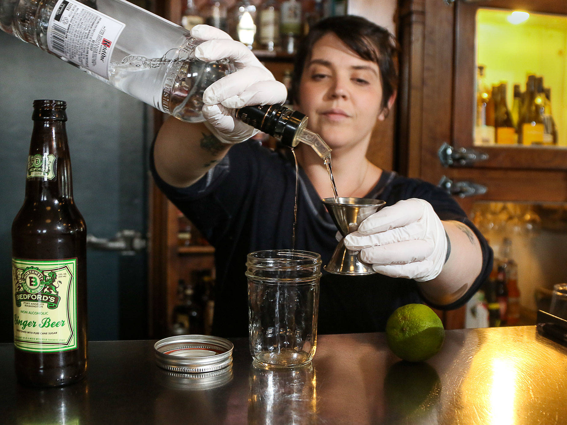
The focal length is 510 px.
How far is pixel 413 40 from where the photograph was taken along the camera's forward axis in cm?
211

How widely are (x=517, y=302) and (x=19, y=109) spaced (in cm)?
264

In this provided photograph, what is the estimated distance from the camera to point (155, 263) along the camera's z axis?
8.62 feet

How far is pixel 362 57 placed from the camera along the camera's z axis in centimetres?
149

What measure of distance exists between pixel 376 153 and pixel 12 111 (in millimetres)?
1895

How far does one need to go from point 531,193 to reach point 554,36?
719mm

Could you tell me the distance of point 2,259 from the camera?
9.05 ft

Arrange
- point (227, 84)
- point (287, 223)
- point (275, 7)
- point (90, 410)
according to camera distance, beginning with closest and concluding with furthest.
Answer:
point (90, 410), point (227, 84), point (287, 223), point (275, 7)

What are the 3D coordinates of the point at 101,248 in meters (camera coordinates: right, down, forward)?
(-1.00, 0.20, 2.81)

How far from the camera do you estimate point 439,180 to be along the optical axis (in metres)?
2.15

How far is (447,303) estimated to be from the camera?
4.06 feet

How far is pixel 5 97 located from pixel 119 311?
4.23 ft

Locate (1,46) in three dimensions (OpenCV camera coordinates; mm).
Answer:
(-1464, -862, 2650)

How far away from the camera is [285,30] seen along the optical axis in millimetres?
2223

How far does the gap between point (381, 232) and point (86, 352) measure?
512 mm

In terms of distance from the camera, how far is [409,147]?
2155 millimetres

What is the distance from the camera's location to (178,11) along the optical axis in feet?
6.87

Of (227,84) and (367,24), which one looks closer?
(227,84)

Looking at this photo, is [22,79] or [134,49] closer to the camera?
[134,49]

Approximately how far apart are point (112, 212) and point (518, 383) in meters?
2.43

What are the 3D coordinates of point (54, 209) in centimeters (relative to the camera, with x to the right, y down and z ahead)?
(-31, 0, 70)

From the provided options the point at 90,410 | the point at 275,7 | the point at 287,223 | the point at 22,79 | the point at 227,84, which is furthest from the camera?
the point at 22,79
